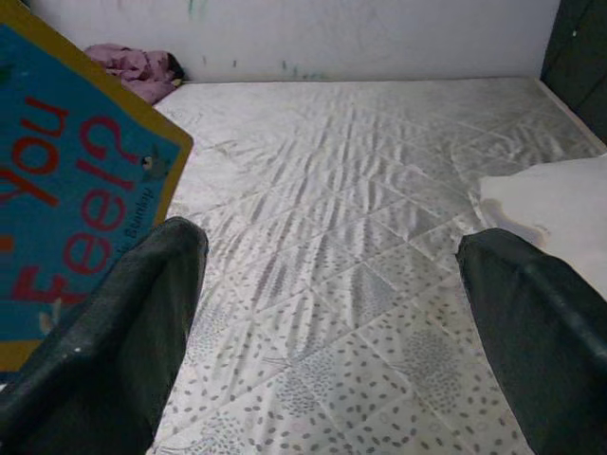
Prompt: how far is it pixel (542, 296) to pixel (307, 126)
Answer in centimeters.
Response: Approximately 105.5 centimetres

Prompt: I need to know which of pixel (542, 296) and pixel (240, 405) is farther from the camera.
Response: Pixel (240, 405)

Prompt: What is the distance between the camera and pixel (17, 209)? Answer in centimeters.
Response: Approximately 19.3 centimetres

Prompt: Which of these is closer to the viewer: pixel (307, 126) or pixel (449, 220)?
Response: Pixel (449, 220)

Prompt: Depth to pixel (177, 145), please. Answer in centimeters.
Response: Approximately 27.1 centimetres

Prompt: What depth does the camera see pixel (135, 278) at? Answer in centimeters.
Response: Approximately 6.8 centimetres

